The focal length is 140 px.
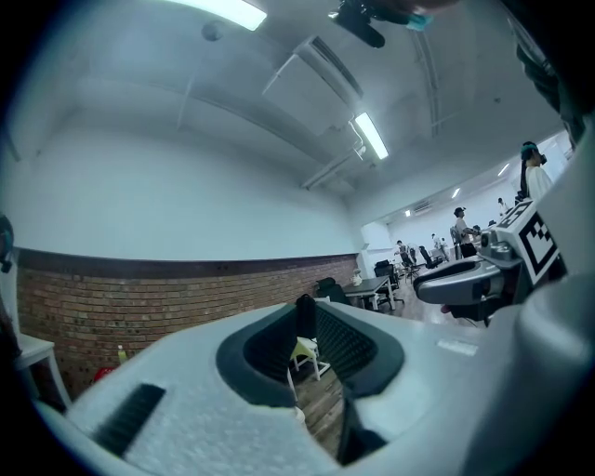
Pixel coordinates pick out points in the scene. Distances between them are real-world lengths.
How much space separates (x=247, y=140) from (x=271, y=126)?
408 millimetres

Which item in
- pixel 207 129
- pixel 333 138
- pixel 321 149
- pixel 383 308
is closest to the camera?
pixel 207 129

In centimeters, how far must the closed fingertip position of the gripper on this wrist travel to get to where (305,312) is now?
164.0

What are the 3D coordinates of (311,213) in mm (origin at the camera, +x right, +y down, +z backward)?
(205, -383, -2508)

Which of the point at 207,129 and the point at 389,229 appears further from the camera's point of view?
the point at 389,229

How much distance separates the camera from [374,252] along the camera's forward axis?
14.807 ft

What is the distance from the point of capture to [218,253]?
3.957 ft

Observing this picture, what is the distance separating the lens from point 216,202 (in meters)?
1.34

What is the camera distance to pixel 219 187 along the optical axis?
141.2 centimetres

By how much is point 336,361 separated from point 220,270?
1.50 m

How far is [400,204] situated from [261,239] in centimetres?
306.0

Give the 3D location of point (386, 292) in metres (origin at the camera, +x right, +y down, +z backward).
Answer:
(1.840, 1.247, -2.619)

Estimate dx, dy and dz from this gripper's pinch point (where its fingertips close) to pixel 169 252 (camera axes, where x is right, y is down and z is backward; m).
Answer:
(-1.087, 0.095, -0.797)

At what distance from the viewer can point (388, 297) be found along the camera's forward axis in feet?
8.96

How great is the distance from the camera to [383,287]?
2.66 meters

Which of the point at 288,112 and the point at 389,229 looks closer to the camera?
the point at 288,112

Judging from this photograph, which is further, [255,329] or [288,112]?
[288,112]

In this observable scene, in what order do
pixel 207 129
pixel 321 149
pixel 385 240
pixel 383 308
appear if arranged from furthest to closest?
pixel 385 240
pixel 383 308
pixel 321 149
pixel 207 129

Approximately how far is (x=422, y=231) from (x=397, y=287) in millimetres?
3771

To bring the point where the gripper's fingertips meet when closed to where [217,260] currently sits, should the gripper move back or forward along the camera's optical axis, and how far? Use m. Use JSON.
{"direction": "forward", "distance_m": 1.070}

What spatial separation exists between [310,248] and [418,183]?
2.82 metres

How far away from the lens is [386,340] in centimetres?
4.6

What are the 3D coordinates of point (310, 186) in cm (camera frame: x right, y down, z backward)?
(18.3, -92.9, -261.9)

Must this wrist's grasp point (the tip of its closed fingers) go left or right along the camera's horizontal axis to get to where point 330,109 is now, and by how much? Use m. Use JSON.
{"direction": "right", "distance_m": 0.317}

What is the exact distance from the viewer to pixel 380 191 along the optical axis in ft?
10.29

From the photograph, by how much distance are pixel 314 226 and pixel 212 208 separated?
1620 mm

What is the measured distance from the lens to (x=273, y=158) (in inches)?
87.04
